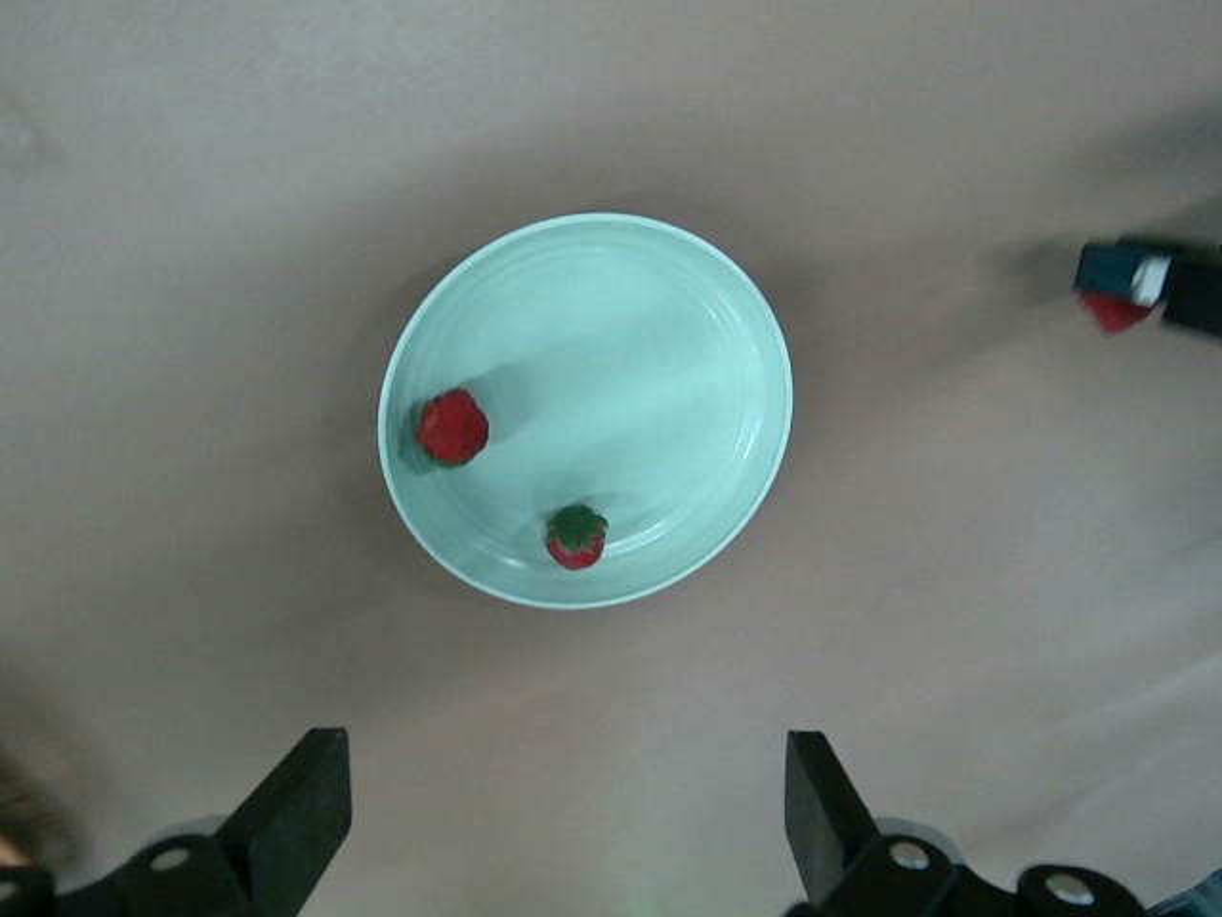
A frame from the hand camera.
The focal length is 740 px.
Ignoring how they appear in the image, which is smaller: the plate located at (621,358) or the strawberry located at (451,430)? The strawberry
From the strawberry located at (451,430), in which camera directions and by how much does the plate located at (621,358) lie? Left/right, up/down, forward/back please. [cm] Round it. 8 centimetres to the right, then 4 centimetres up, then 3 centimetres forward
